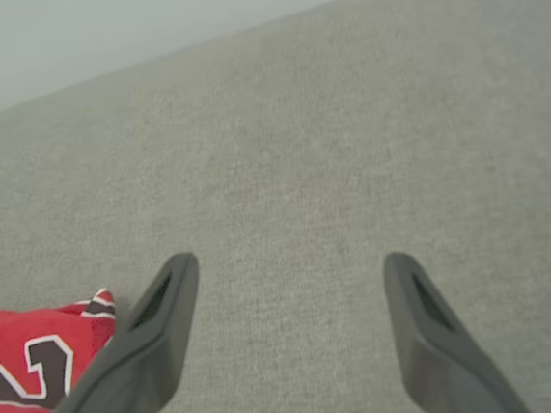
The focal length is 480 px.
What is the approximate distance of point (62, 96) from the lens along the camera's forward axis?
1.571 feet

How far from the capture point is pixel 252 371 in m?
0.197

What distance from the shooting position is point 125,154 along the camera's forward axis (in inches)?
13.44

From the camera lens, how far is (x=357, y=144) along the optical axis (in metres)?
0.265

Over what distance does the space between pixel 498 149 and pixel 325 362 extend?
0.135m

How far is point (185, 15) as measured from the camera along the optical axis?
60.4cm

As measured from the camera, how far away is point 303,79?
0.332 metres

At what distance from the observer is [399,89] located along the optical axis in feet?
0.942

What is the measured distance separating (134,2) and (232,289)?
1.614 feet

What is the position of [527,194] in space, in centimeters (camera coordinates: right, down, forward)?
(11.3, -0.5, 20.9)

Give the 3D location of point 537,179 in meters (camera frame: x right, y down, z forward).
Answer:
(0.120, -0.012, 0.213)

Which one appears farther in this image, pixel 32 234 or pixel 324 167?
pixel 32 234

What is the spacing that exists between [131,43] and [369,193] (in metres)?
0.501

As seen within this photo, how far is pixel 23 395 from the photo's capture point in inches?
8.04

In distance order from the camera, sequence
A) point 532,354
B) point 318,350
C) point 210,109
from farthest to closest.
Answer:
1. point 210,109
2. point 318,350
3. point 532,354

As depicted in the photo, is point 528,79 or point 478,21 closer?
point 528,79

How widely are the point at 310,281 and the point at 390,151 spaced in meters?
0.087

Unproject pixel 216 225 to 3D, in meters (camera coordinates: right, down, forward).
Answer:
(-0.032, 0.011, 0.259)

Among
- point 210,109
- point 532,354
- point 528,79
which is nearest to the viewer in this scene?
point 532,354

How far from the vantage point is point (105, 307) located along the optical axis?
0.748 feet

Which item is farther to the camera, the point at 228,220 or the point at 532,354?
the point at 228,220

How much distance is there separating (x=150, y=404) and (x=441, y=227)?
0.553 feet

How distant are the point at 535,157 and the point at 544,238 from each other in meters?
0.047
